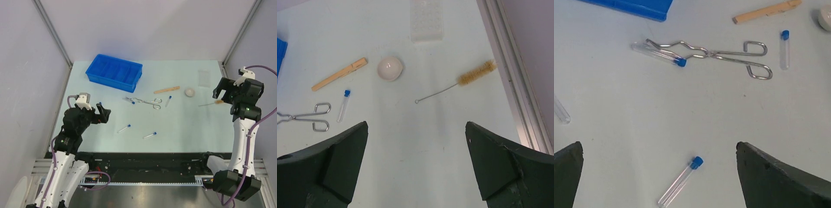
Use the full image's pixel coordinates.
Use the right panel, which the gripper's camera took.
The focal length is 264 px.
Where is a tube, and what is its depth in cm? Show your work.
Pixel: (680, 182)
Edges: (659, 207), (700, 157)
Span in pixels = √((700 − 659)² + (207 − 157)²) = 65 px
True span ≈ 8.8 cm
Depth = focal length × true span ÷ span in pixels = 264 × 8.8 ÷ 65 = 35.7 cm
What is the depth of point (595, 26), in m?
0.400
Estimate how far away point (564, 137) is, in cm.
33.4
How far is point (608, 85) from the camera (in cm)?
37.5
